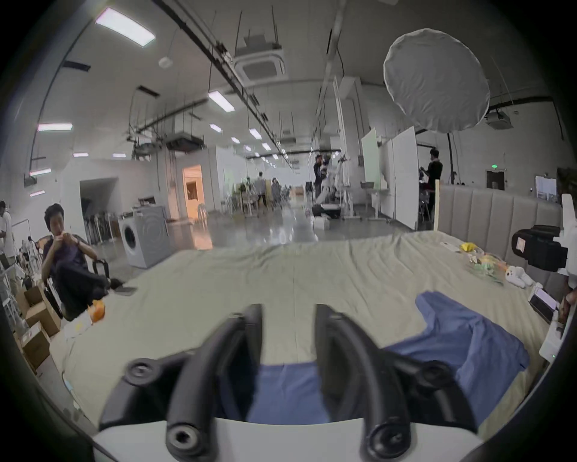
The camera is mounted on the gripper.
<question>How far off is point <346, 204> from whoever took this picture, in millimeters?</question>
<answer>4468 mm</answer>
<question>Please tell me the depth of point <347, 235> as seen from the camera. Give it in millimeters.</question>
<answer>2788 mm</answer>
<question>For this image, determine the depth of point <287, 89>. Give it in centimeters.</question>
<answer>515.6 cm</answer>
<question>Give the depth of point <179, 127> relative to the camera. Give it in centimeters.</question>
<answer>532.1 cm</answer>
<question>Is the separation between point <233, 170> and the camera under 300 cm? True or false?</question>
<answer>false</answer>
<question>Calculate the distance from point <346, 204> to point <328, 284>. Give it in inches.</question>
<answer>166.4 in</answer>
